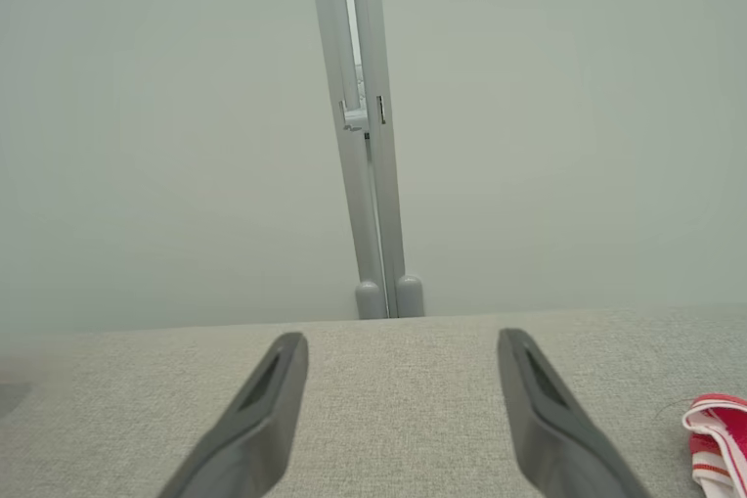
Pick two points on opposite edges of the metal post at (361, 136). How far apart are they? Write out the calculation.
Real size ~ 7.4 cm
Edges: (337, 140), (393, 132)
Size in pixels = sqrt((393 - 337)**2 + (140 - 132)**2) = 57 px
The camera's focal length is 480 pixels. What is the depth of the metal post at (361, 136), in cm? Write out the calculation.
Distance = focal length * real size / size in pixels = 480 * 7.4 / 57 = 62.3 cm
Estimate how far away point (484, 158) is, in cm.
63.3
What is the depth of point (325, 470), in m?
0.262
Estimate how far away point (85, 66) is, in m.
0.597
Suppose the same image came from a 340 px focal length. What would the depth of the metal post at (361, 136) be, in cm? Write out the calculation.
Distance = focal length * real size / size in pixels = 340 * 7.4 / 57 = 44.1 cm
